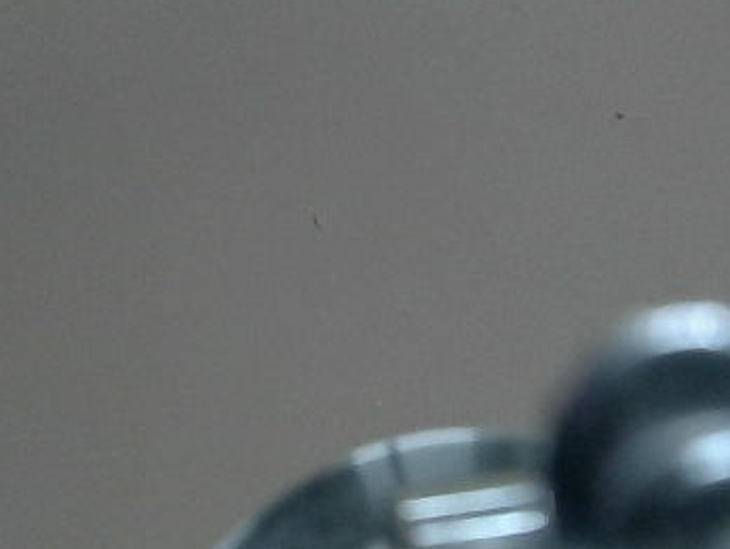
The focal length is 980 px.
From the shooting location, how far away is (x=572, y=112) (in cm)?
29.4

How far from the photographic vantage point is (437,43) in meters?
0.312

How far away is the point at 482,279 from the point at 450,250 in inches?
0.51

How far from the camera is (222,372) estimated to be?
261 mm

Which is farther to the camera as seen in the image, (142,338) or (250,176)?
(250,176)

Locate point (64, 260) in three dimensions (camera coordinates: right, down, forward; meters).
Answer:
(-0.088, -0.004, 0.284)

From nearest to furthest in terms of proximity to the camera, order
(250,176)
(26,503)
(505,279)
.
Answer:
(26,503) → (505,279) → (250,176)

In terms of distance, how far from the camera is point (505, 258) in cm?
27.1

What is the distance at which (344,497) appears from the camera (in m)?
0.238

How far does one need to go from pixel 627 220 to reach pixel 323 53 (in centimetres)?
11.0

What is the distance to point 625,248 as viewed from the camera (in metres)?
0.269

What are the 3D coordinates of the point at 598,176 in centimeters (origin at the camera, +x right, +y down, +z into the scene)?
(6.6, -2.8, 28.2)

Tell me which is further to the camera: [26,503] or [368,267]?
[368,267]

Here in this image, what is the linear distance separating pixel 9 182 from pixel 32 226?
2.0cm

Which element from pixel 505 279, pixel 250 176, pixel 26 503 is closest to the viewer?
pixel 26 503

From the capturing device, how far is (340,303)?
26.8 cm

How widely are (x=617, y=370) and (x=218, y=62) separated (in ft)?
0.524

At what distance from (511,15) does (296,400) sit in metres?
0.145

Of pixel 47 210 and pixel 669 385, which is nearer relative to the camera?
pixel 669 385

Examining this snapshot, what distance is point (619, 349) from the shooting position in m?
0.255

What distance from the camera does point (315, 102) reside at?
0.999 ft

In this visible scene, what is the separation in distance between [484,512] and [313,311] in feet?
0.237

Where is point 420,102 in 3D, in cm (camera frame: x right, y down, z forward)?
(1.7, -5.3, 30.1)
